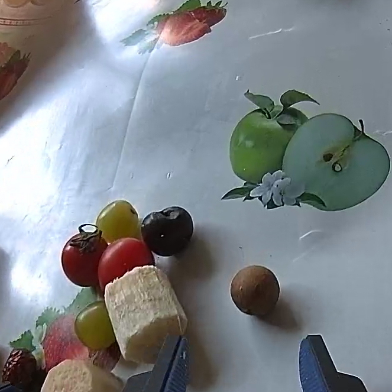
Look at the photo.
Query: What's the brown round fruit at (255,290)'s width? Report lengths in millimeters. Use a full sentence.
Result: The physical width of the brown round fruit at (255,290) comes out to 22 millimeters.
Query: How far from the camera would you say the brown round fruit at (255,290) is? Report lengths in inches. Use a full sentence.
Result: The camera is separated from the brown round fruit at (255,290) by 6.0 inches.
